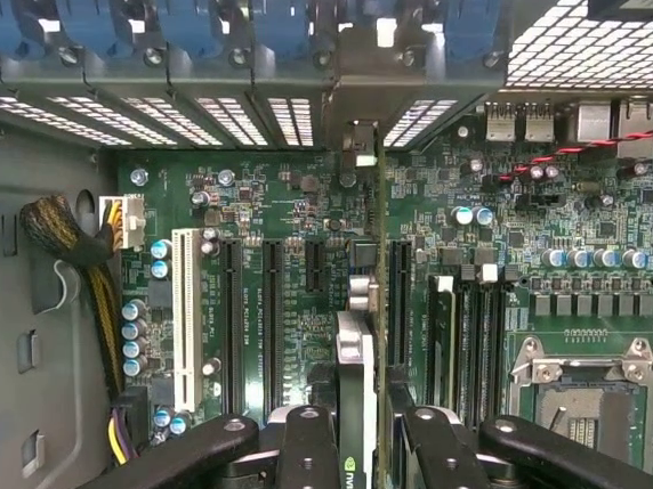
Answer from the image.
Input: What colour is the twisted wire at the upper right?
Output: Red and black
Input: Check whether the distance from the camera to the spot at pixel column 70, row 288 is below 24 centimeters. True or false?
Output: true
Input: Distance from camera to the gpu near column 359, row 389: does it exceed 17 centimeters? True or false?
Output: false
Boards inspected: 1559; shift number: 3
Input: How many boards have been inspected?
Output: 1559 boards
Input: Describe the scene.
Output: The inside of a computer case is seen from above, with a green motherboard full of slots, capacitors and connectors. A black gripper reaches in from the bottom around a card standing on edge. Metal slot covers with blue parts run along the top, and a bundle of cables is plugged in on the left.
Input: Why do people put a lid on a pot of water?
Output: A lid traps heat, so the water boils faster.
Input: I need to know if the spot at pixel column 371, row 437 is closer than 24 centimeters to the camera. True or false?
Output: true
